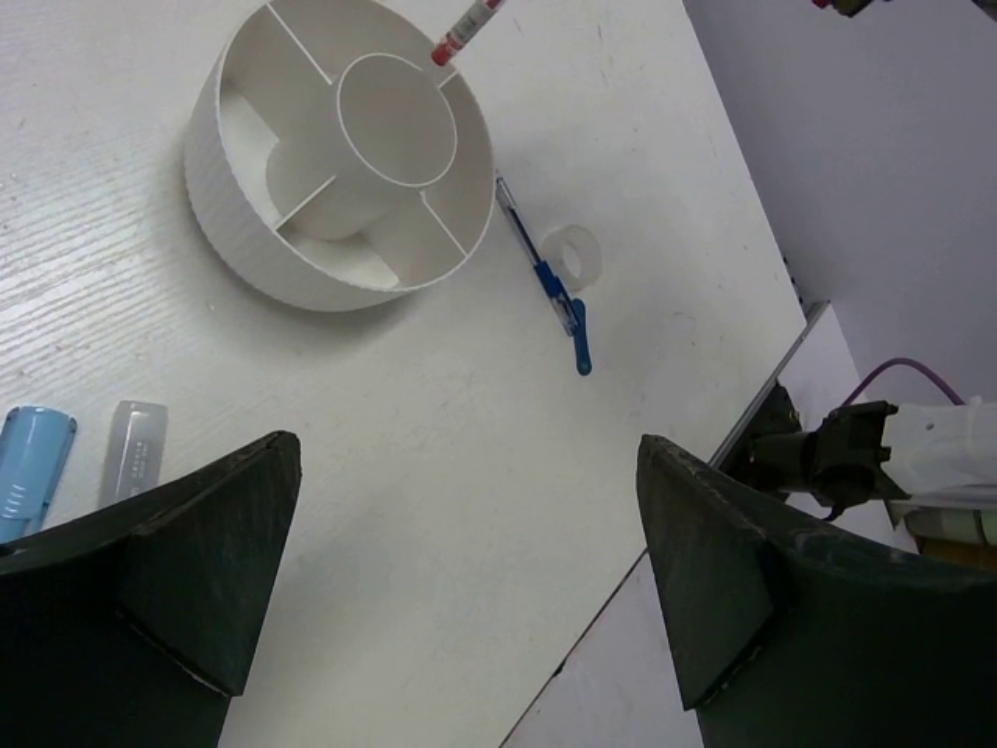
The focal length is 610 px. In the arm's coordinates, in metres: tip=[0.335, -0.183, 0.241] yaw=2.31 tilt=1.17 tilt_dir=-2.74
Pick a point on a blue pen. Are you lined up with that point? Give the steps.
Blue pen: pixel (569, 307)
Where the gripper would land if lowered straight down: (213, 464)
Gap right in the image: about 0.259 m
Gap up in the image: about 0.131 m
Image right, in the arm's axes = (cos(yaw), sin(yaw)) = (cos(2.31), sin(2.31)) = (-0.674, 0.739)
Image up, in the arm's axes = (-sin(yaw), cos(yaw)) = (-0.739, -0.674)
Move = gap right * image right + gap up * image up = 0.259 * (-0.674, 0.739) + 0.131 * (-0.739, -0.674) = (-0.271, 0.103) m
Goal = tip + move = (0.335, -0.183) + (-0.271, 0.103) = (0.064, -0.080) m
Distance to move = sqrt((-0.271)^2 + 0.103^2) = 0.290 m
Lined up (within 0.02 m)? 0.290 >= 0.02, so no
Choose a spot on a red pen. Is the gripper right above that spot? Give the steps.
Red pen: pixel (447, 45)
Where the gripper would land if lowered straight down: (213, 464)
Gap right in the image: about 0.045 m
Gap up in the image: about 0.181 m
Image right, in the arm's axes = (cos(yaw), sin(yaw)) = (cos(2.31), sin(2.31)) = (-0.674, 0.739)
Image up, in the arm's axes = (-sin(yaw), cos(yaw)) = (-0.739, -0.674)
Move = gap right * image right + gap up * image up = 0.045 * (-0.674, 0.739) + 0.181 * (-0.739, -0.674) = (-0.164, -0.089) m
Goal = tip + move = (0.335, -0.183) + (-0.164, -0.089) = (0.171, -0.272) m
Distance to move = sqrt((-0.164)^2 + (-0.089)^2) = 0.187 m
Lined up (within 0.02 m)? 0.187 >= 0.02, so no
